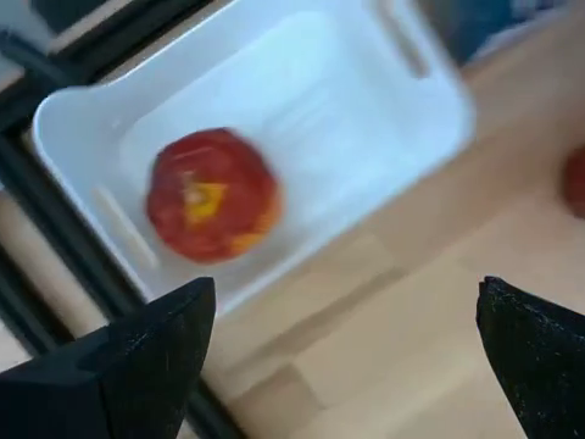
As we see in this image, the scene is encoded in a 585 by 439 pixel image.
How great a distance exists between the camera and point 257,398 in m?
0.293

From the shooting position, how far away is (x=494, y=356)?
3.70 inches

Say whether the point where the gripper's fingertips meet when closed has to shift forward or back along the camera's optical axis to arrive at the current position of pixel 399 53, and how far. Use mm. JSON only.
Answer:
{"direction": "forward", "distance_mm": 123}

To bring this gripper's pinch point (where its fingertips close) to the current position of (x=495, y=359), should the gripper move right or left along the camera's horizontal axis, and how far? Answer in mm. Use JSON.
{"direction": "right", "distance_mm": 36}

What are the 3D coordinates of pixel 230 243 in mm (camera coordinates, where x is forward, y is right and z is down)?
(208, -32, 12)

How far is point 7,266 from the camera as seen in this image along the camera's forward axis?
275 millimetres

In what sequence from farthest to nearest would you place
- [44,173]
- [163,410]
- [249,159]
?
[44,173] → [249,159] → [163,410]

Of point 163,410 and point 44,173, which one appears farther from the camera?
point 44,173

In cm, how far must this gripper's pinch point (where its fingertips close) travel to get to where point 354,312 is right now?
19.2

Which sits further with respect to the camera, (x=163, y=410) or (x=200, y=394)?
(x=200, y=394)

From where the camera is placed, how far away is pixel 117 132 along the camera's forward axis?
27.2cm

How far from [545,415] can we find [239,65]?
262mm

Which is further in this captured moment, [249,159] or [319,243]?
[319,243]

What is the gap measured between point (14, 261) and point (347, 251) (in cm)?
23.7

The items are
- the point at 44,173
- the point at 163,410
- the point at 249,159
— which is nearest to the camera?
the point at 163,410

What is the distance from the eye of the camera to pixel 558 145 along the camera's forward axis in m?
0.291

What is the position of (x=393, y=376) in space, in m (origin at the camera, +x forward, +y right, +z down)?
(0.298, 0.077, 0.120)

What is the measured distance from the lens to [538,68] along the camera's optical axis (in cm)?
28.8

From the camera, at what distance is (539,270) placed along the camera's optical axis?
11.63 inches

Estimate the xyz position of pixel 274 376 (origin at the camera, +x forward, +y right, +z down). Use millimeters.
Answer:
(292, -13, 117)

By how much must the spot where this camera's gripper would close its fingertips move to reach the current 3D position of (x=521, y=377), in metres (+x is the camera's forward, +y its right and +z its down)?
(-0.025, 0.036, 0.014)

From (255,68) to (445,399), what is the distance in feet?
0.937

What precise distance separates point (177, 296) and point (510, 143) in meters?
0.284

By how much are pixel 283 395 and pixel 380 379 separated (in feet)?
0.247

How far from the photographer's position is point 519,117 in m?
0.289

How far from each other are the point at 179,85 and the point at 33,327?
0.192 metres

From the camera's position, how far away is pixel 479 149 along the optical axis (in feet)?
0.947
